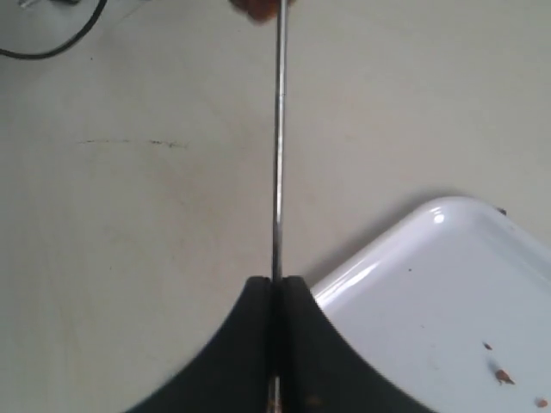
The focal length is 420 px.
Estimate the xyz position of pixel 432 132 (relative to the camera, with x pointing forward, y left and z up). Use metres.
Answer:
(0.311, -0.116, 0.041)

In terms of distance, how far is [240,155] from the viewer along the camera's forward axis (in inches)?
14.88

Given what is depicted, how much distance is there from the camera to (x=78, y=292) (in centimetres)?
36.1

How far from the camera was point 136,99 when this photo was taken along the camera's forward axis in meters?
0.504

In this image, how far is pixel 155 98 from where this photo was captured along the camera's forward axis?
48.9 centimetres

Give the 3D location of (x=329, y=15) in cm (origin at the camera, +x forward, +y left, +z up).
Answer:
(44.8, -5.8, 18.3)

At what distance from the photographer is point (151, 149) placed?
43.6 centimetres

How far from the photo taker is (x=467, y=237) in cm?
25.6

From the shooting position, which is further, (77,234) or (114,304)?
(77,234)

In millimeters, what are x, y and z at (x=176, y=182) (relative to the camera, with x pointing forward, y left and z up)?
(391, 90, 6)

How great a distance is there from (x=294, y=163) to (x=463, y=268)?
0.152 m

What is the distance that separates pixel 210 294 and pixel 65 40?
55.8 cm

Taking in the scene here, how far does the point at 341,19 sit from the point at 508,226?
0.919ft

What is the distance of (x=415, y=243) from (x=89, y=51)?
0.574m

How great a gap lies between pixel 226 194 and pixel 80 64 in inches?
16.04

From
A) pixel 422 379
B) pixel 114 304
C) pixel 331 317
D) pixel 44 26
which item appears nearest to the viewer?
pixel 422 379

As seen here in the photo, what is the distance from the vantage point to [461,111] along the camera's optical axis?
12.27 inches

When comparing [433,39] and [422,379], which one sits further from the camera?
[433,39]

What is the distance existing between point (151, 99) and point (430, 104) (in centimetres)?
31.2

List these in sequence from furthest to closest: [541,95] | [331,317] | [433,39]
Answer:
1. [433,39]
2. [541,95]
3. [331,317]

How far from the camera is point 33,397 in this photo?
318 mm

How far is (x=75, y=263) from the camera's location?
0.383 m

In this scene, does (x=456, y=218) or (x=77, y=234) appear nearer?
(x=456, y=218)
